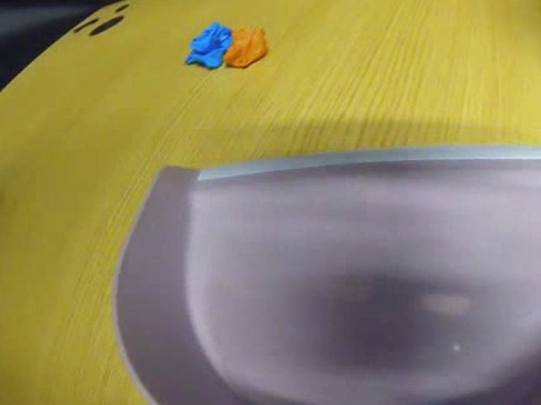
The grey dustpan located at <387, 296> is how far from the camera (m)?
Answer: 0.153
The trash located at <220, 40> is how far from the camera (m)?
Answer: 0.300
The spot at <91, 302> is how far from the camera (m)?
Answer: 0.202
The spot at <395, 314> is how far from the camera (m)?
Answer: 0.147
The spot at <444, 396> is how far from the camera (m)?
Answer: 0.122
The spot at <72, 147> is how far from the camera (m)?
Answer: 0.304
